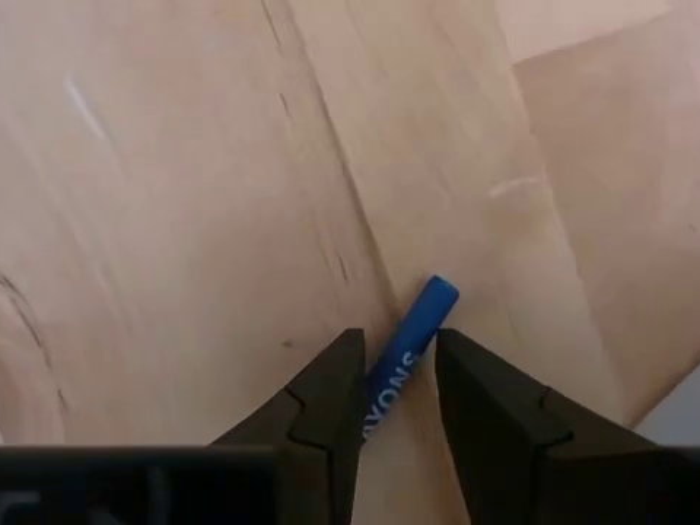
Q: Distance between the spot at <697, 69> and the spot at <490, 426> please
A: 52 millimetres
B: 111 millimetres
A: B
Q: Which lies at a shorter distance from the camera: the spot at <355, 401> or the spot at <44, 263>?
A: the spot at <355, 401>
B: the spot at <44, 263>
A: A
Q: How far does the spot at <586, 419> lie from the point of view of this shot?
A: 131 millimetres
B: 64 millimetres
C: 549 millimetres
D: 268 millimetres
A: B
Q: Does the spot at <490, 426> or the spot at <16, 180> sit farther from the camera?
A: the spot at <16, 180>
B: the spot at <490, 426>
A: A
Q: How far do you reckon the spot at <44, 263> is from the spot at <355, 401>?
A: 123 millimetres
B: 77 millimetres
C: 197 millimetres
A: B
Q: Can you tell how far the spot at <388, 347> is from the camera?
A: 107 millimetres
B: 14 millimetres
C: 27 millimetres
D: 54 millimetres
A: A
